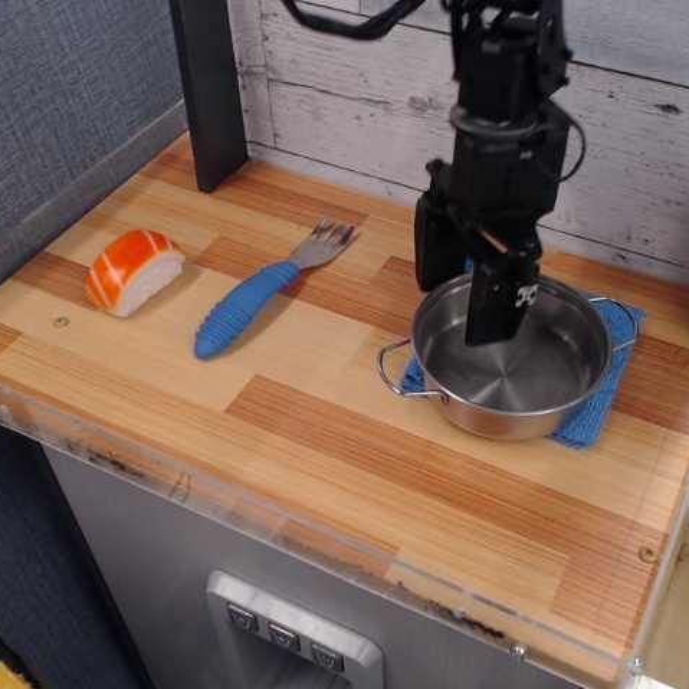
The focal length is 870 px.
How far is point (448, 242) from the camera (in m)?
0.471
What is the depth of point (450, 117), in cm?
39.5
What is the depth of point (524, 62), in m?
0.375
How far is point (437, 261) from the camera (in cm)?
47.3
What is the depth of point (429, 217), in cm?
45.4
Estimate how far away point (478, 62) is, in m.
0.380
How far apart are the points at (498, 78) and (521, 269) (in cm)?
8.4
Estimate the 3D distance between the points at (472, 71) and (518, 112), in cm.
2.8
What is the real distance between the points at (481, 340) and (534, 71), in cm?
12.8
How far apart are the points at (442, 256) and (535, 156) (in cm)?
8.7
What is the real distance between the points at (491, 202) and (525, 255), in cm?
3.7
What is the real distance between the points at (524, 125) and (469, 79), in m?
0.032
